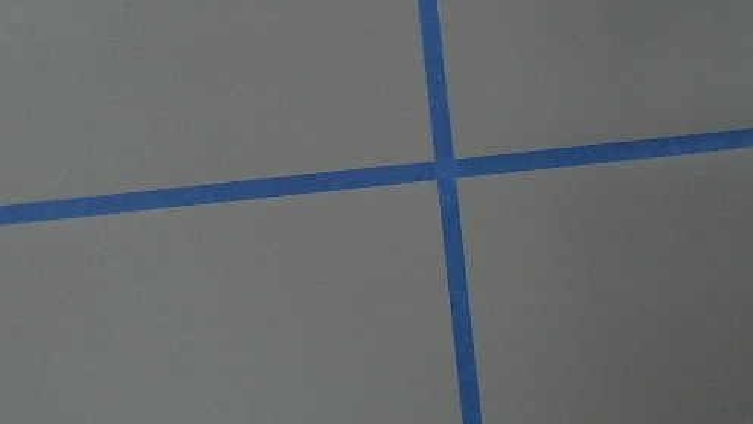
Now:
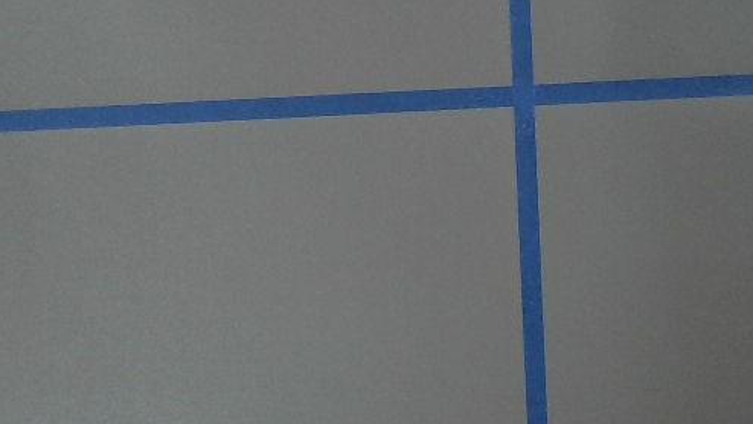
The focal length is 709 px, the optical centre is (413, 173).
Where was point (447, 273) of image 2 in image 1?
[386, 336]
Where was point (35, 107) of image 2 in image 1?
[0, 204]
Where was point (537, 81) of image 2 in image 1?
[457, 156]
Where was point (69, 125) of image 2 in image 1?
[31, 219]
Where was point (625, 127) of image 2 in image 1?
[539, 192]
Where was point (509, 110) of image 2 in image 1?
[433, 183]
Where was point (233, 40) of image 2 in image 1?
[179, 133]
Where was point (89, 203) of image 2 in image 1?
[52, 289]
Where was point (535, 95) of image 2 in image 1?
[456, 168]
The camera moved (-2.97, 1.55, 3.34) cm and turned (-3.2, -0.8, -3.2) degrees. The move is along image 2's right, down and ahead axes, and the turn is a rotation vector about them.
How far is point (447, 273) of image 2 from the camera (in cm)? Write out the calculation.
In image 1: (386, 336)
Lens distortion: small
With the camera's turn undone = (386, 336) rotated by (3.2, 0.8, 3.2) degrees = (388, 293)
Disparity in x = 388 - 447 = -59 px
Pixels from centre = 388 - 413 = -25 px
Depth = (focal length × move right - pixels from centre × move ahead) / disparity = (709 × (-2.97) - (-25) × 3.34) / (-59) = (-2105.73 - (-83.5)) / (-59) = -2022.23 / (-59) = 34.3 cm
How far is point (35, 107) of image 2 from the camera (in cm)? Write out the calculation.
In image 1: (0, 204)
Lens distortion: small
With the camera's turn undone = (0, 204) rotated by (3.2, 0.8, 3.2) degrees = (13, 142)
Disparity in y = 142 - 107 = 35 px
Pixels from centre = 142 - 173 = -31 px
Depth = (focal length × move down - pixels from centre × move ahead) / disparity = (709 × 1.55 - (-31) × 3.34) / 35 = (1098.95 - (-103.54)) / 35 = 1202.49 / 35 = 34.4 cm
